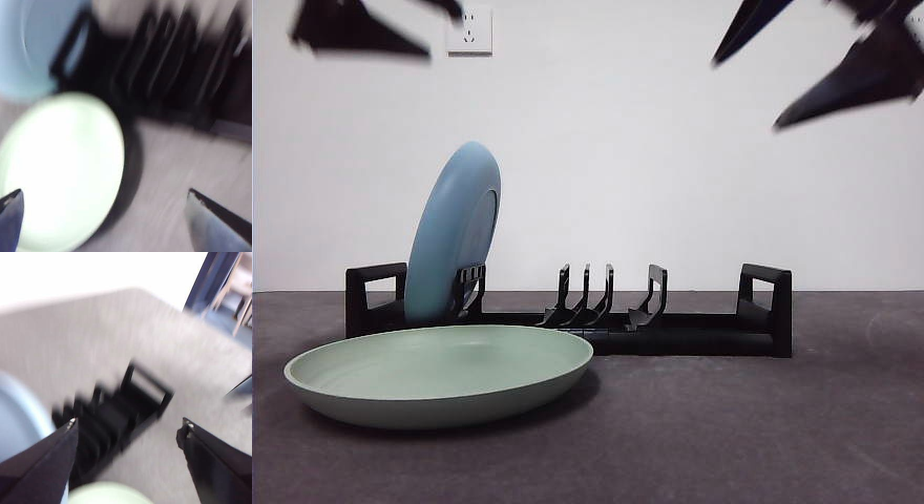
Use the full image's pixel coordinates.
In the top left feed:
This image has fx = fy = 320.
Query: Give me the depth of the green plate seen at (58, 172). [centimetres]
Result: 41.3 centimetres
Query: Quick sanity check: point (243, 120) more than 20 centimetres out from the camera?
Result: yep
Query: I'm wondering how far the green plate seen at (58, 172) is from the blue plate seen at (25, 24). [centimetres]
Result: 18.5 centimetres
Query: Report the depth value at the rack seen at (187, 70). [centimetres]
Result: 36.9 centimetres
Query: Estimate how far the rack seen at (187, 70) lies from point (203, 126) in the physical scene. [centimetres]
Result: 7.6 centimetres
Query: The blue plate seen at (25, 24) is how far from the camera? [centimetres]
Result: 32.7 centimetres
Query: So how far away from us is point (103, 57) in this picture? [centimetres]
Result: 45.3 centimetres
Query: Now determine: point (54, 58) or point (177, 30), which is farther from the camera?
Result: point (54, 58)
